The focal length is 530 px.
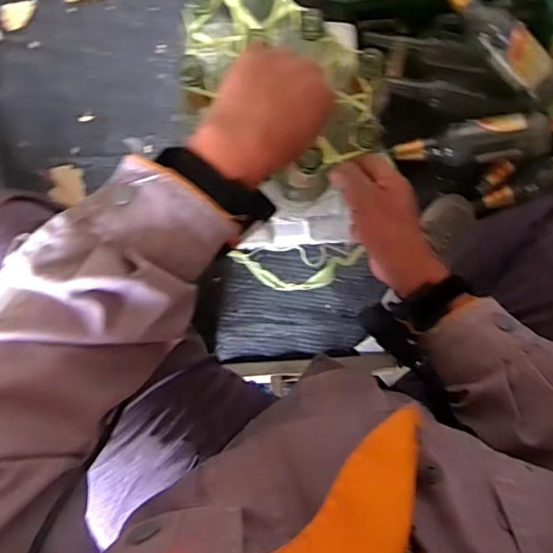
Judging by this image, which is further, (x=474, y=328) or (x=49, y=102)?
(x=49, y=102)

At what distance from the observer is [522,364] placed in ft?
1.381

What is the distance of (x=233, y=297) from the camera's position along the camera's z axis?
3.024ft

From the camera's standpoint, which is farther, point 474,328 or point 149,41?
point 149,41

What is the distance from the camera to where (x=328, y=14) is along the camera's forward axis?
857 millimetres

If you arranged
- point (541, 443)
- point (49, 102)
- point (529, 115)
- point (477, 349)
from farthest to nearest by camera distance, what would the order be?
point (49, 102) > point (529, 115) > point (477, 349) > point (541, 443)

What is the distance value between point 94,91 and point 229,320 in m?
0.438

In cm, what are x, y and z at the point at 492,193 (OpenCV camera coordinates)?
(37.1, -14.3, 88.1)

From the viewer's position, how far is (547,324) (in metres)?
0.465

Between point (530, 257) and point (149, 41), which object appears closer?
point (530, 257)

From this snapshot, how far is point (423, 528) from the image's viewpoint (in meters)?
0.275

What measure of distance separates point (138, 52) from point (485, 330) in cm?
74.8

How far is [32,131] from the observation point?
0.890 meters

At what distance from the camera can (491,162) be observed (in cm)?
87.7

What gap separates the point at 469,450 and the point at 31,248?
0.307 meters

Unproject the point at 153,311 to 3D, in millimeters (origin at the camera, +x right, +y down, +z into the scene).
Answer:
(-81, 23, 362)

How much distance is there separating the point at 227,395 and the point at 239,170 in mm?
238

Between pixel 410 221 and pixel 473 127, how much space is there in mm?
457

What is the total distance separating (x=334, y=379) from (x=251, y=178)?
0.709 feet

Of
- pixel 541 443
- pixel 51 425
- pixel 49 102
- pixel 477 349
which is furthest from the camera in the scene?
pixel 49 102

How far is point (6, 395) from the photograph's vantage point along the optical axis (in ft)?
1.076

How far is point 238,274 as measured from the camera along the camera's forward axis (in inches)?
36.17

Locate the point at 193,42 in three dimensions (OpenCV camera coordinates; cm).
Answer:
(-8.1, -23.2, 53.3)
